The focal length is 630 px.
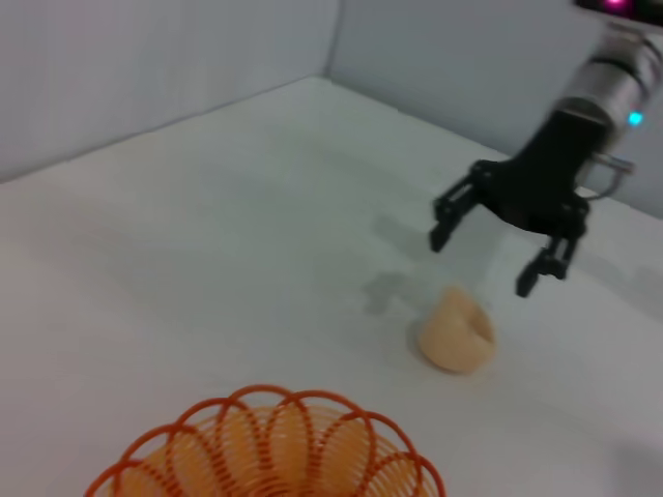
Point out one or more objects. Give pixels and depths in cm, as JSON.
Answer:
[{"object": "pastry", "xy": [456, 331], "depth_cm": 41.9}]

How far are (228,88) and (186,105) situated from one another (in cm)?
7.3

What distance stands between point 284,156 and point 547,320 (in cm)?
30.2

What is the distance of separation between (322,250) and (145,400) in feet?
0.72

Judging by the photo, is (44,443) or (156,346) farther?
(156,346)

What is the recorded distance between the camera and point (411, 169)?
727mm

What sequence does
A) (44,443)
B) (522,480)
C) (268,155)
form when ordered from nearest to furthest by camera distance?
(44,443) → (522,480) → (268,155)

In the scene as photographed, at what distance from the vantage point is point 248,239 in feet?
1.64

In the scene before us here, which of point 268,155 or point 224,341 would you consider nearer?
point 224,341

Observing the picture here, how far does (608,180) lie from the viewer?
2.766 ft

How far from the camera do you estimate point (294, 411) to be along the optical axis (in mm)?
333

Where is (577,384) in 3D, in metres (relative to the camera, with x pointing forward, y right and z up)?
(0.467, 0.186, -0.098)

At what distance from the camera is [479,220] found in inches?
26.10

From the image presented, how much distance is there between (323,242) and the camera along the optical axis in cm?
53.1

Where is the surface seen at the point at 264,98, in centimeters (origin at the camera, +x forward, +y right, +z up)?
(77.9, -7.4, 18.8)

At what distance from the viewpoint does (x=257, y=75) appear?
2.452 feet

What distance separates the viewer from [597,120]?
0.42 meters

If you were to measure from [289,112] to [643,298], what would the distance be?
1.440 feet
